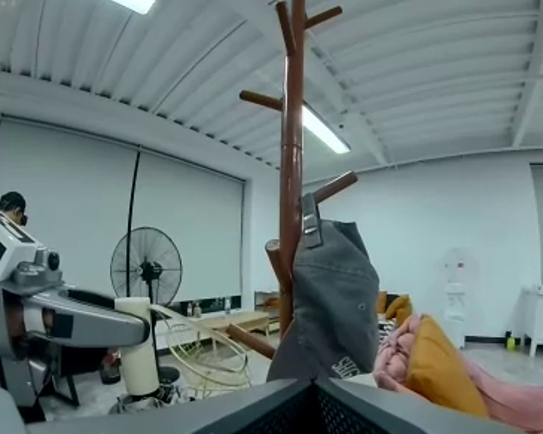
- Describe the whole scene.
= A brown coat rack with several pegs stands in the middle of a white room with a ribbed ceiling, and a dark grey cap hangs from it. On the left are part of a robot arm, a large black fan and a person in dark headwear at the edge, with pale blinds covering the windows behind. On the right are orange pillows and pink bedding, with a white fan near the far wall.
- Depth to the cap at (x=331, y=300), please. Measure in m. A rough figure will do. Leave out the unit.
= 0.2
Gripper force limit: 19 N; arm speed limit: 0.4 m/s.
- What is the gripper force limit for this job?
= The gripper force limit is 19 N.
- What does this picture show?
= A grey cap hangs on a brown wooden coat rack in a white room, with a robot arm on the left and a fan behind it.
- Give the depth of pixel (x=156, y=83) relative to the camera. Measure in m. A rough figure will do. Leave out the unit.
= 2.4
